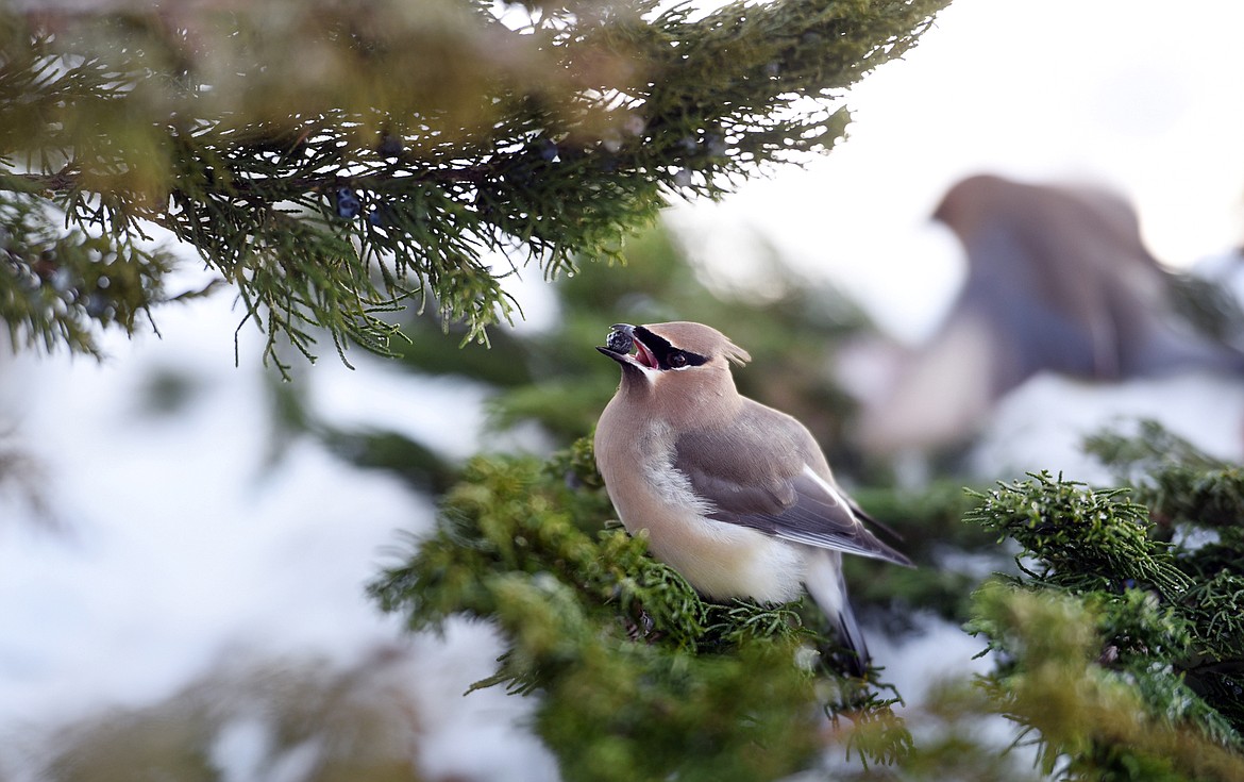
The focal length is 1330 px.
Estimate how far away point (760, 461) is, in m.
0.467
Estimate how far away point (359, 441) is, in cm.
64.4
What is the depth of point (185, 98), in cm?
33.5
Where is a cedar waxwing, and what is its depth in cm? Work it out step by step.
Location: (725, 477)
Opposite edges: (608, 337), (868, 664)
Size in the image = √((868 − 608)² + (664 − 337)²) = 418 px
Physical size ≈ 14.5 cm
Distance = focal length × physical size ÷ size in the image = 1330 × 14.5 ÷ 418 = 46.1 cm
